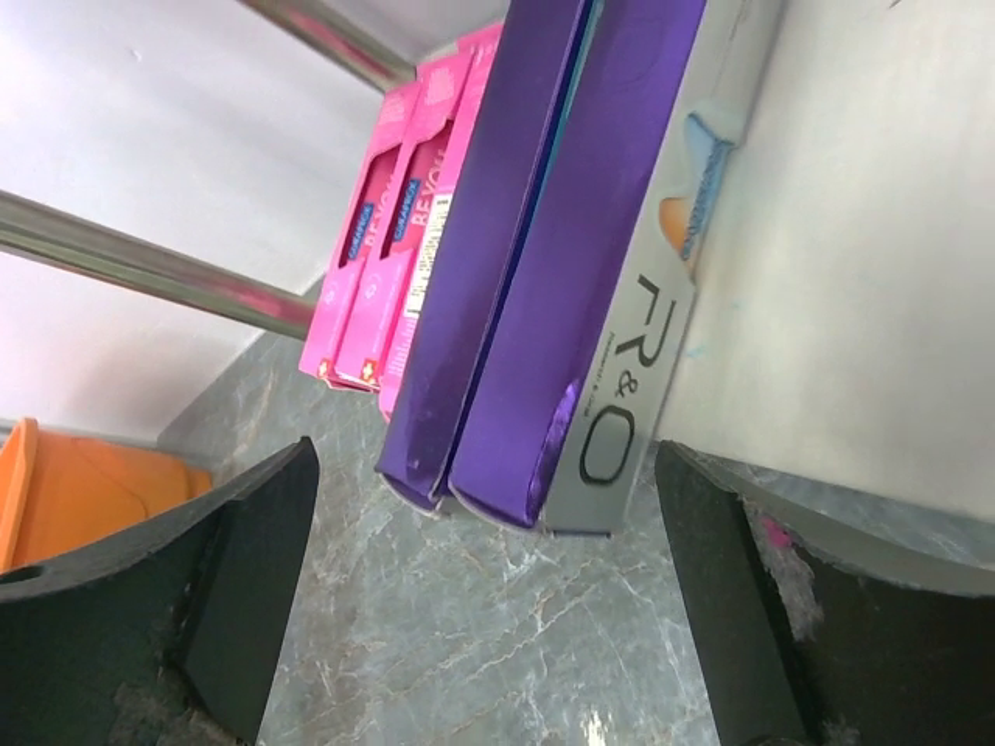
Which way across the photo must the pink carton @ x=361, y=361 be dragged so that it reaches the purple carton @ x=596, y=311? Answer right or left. right
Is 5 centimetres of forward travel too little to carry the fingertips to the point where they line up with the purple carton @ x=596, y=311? no
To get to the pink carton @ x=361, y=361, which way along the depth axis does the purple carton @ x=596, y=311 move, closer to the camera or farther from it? farther
